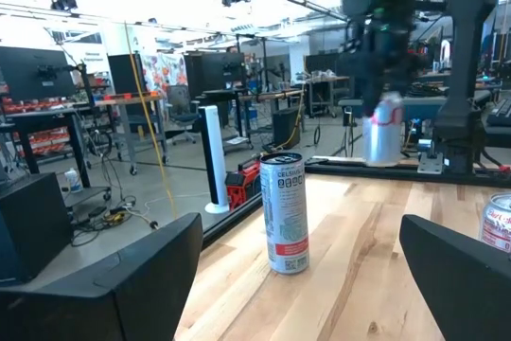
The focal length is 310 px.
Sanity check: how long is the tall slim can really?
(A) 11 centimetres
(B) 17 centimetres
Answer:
B
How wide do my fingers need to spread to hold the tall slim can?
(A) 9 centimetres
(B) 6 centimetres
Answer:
B
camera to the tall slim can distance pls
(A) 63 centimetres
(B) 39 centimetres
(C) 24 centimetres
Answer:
B
